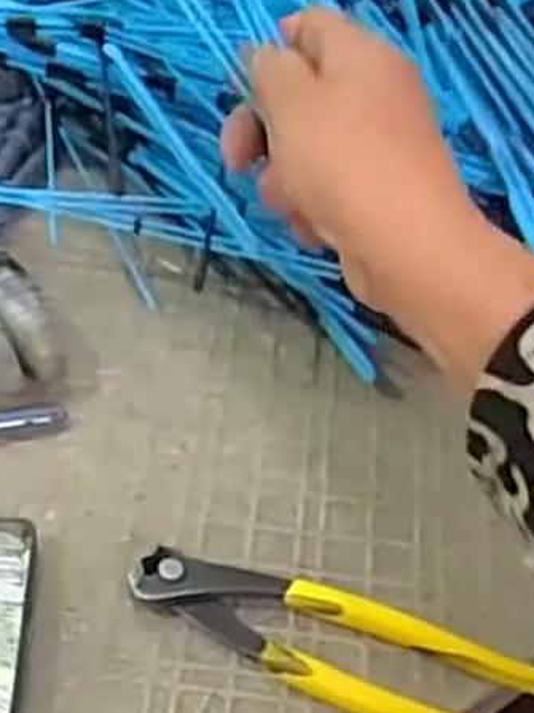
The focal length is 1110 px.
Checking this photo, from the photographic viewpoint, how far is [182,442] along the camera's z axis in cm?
49.6

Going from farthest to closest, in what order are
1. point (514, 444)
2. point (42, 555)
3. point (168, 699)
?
1. point (42, 555)
2. point (168, 699)
3. point (514, 444)

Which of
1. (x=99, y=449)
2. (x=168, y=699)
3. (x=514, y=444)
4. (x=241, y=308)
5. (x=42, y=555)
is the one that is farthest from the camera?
(x=241, y=308)

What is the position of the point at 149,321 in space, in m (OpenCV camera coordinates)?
(-0.059, -0.017, 0.553)

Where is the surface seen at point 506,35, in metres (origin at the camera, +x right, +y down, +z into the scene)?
(0.118, -0.157, 0.573)

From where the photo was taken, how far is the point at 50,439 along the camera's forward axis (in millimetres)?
489

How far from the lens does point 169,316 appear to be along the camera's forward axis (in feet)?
1.827

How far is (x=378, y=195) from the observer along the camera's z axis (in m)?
0.360

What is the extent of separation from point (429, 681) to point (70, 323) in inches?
9.76

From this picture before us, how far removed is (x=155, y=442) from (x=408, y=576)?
0.127 metres

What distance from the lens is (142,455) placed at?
489mm

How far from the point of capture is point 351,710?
15.85 inches

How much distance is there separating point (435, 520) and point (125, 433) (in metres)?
0.143

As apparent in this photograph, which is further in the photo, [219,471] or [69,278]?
[69,278]

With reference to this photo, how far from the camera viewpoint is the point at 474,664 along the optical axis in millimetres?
423

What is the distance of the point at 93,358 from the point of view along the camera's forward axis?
53.2 cm

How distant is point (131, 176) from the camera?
60.2cm

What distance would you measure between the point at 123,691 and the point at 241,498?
0.105m

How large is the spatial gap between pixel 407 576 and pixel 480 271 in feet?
0.522

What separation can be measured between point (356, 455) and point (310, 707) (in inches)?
5.06

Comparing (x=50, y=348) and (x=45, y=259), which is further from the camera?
(x=45, y=259)

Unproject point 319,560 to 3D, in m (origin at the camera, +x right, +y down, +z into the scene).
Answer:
(0.022, 0.085, 0.456)

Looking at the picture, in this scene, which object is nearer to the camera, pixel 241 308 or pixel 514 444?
pixel 514 444
